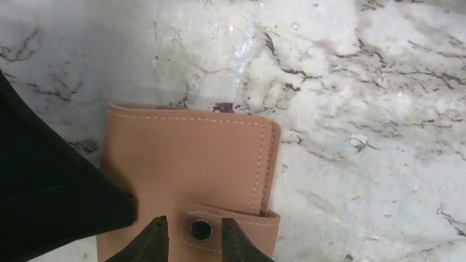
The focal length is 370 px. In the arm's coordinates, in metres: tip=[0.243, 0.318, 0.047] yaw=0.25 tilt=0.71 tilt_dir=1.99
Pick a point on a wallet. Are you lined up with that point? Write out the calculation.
Wallet: pixel (196, 167)
Spot straight below the gripper: (200, 216)
Gap right in the image: about -0.002 m
Gap up in the image: about 0.022 m
Image right, in the arm's axes = (cos(yaw), sin(yaw)) = (cos(0.25), sin(0.25)) = (0.969, 0.247)
Image up, in the arm's axes = (-sin(yaw), cos(yaw)) = (-0.247, 0.969)
Move = gap right * image right + gap up * image up = -0.002 * (0.969, 0.247) + 0.022 * (-0.247, 0.969) = (-0.007, 0.021) m
Target = tip + move = (0.243, 0.318) + (-0.007, 0.021) = (0.236, 0.339) m
Distance to move = sqrt((-0.007)^2 + 0.021^2) = 0.022 m
Lined up (within 0.02 m)? 0.022 >= 0.02, so no
